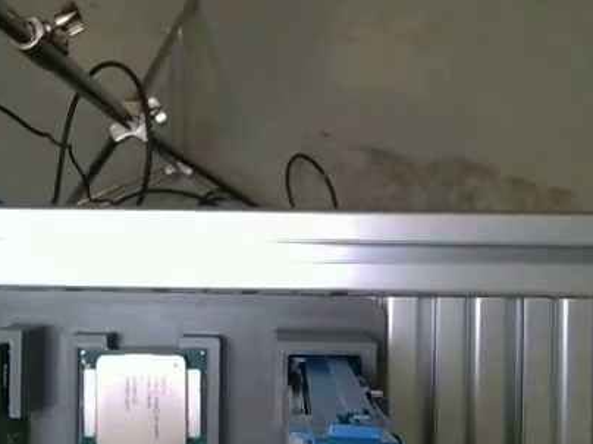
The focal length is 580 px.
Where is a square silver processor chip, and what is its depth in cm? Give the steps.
Position in the image: (140, 418)
Edges: (96, 404), (187, 404)
Size in the image = 187 - 96 = 91 px
True size ~ 3.8 cm
Distance = focal length * true size / size in the image = 580 * 3.8 / 91 = 24.2 cm
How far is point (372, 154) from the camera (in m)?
1.113
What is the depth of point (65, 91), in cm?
111.0
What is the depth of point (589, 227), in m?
0.263
